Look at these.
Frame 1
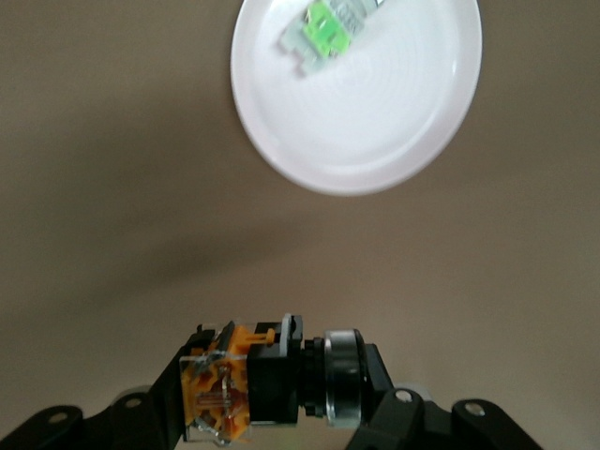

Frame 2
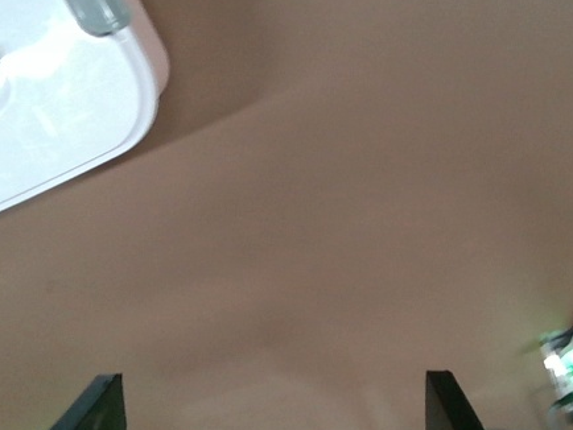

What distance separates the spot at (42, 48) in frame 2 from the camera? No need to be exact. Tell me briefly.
About 41cm.

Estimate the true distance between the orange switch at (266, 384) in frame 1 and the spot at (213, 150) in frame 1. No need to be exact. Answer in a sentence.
I'd say 21cm.

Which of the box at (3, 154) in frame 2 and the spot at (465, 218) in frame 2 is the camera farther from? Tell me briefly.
Probably the spot at (465, 218) in frame 2.

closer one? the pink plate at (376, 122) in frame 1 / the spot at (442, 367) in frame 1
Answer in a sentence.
The pink plate at (376, 122) in frame 1 is closest.

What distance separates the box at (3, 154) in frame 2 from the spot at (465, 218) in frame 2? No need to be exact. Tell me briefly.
Close to 48cm.

